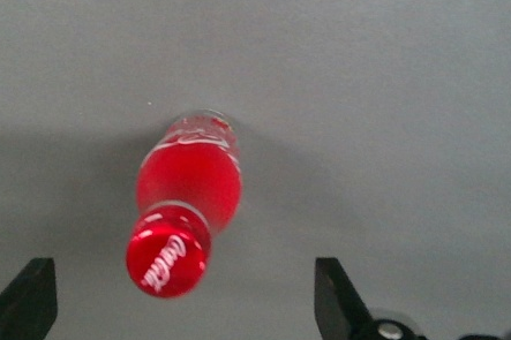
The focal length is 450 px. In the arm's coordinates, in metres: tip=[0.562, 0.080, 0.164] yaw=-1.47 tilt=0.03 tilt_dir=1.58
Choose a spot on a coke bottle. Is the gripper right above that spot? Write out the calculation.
Coke bottle: pixel (188, 182)
Going straight down, the gripper lands at: (180, 266)
Offset right in the image ≈ 0.001 m
Offset up in the image ≈ 0.022 m
Image right, in the arm's axes = (cos(yaw), sin(yaw)) = (cos(-1.47), sin(-1.47)) = (0.101, -0.995)
Image up, in the arm's axes = (-sin(yaw), cos(yaw)) = (0.995, 0.101)
Move = offset right × image right + offset up × image up = 0.001 × (0.101, -0.995) + 0.022 × (0.995, 0.101) = (0.022, 0.001) m
Target = tip + move = (0.562, 0.080) + (0.022, 0.001) = (0.584, 0.081) m
Distance to move = √(0.022² + 0.001²) = 0.022 m
Lined up (within 0.02 m)? 0.022 ≥ 0.02, so no
